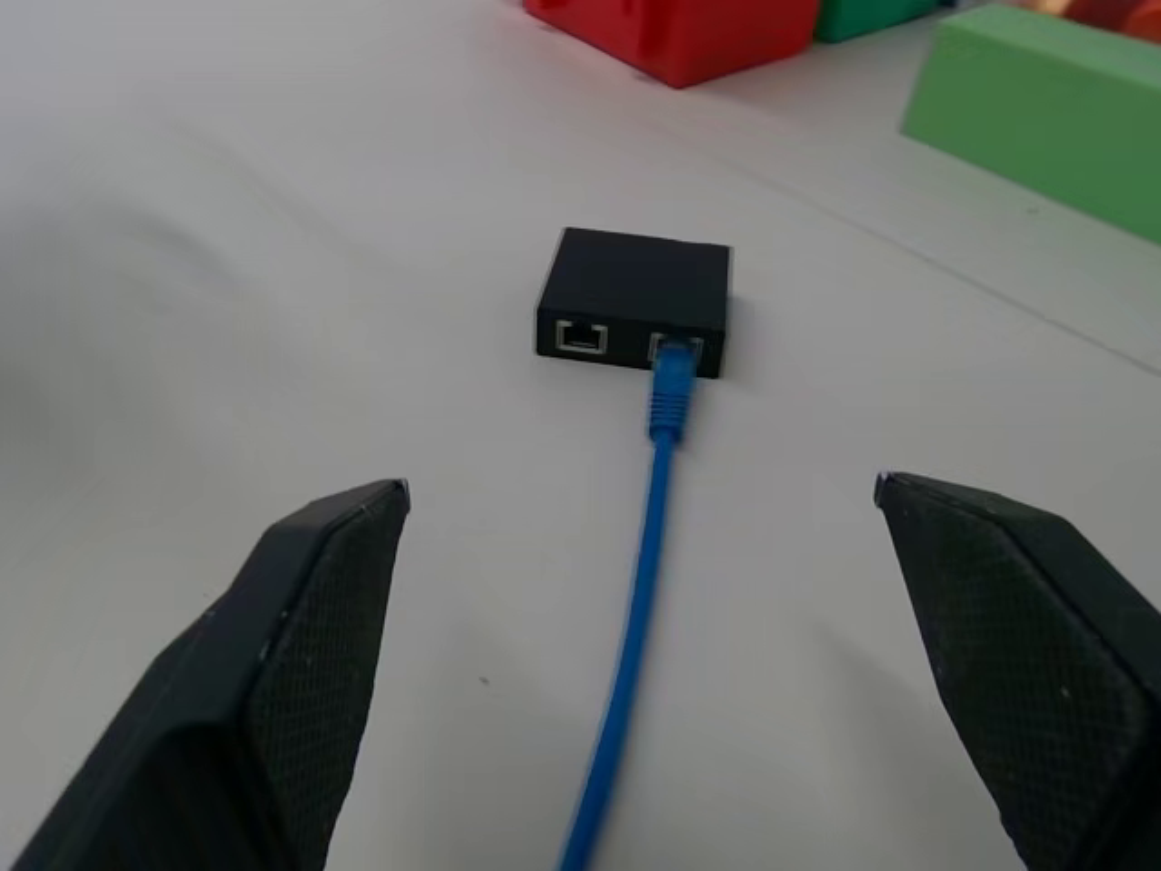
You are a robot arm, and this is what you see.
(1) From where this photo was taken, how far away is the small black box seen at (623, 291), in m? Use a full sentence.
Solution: The camera is separated from the small black box seen at (623, 291) by 0.210 meters.
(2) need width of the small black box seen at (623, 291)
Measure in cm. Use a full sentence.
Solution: The real width of the small black box seen at (623, 291) is roughly 5.3 centimeters.
